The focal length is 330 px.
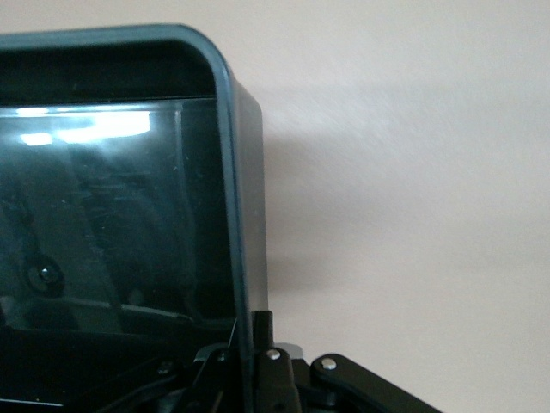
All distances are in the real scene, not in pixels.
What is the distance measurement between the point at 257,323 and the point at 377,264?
14.4 cm

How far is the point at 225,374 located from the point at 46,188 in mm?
177

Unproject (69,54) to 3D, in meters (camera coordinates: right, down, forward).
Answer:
(-0.059, -0.044, 0.094)

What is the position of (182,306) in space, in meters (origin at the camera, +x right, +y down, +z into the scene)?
(-0.064, 0.067, 0.224)

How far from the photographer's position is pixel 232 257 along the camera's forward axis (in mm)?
105

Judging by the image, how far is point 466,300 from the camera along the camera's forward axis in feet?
0.868

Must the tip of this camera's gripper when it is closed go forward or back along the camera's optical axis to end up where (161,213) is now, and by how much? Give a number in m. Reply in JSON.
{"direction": "forward", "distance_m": 0.046}

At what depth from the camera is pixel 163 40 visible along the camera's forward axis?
0.083m

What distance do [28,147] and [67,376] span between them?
0.499ft

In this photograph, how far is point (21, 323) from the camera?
0.781 feet

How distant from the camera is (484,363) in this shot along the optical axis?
27.3 centimetres

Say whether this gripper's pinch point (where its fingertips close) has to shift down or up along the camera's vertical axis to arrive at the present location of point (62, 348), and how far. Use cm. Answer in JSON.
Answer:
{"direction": "down", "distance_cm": 3.9}

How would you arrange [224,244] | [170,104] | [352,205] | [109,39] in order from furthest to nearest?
[352,205] → [224,244] → [170,104] → [109,39]

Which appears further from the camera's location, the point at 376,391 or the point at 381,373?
the point at 381,373

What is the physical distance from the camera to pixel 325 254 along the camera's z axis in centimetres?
25.6

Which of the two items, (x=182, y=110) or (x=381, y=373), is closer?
(x=182, y=110)

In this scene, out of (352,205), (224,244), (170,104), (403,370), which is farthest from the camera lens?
(403,370)

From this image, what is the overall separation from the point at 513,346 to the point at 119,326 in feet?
1.010

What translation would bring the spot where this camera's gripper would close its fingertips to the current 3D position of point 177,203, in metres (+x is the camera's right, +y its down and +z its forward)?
(-0.052, -0.062, 0.044)

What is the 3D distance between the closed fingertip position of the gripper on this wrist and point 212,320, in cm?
7.2

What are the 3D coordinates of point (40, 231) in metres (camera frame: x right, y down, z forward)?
(-0.156, 0.016, 0.218)

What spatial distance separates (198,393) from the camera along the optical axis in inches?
3.56

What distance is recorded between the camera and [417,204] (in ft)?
0.821

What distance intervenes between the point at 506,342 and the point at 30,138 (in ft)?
1.235

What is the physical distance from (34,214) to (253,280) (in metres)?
0.176

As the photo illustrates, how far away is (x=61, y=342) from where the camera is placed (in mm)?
234

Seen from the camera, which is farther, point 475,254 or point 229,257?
point 475,254
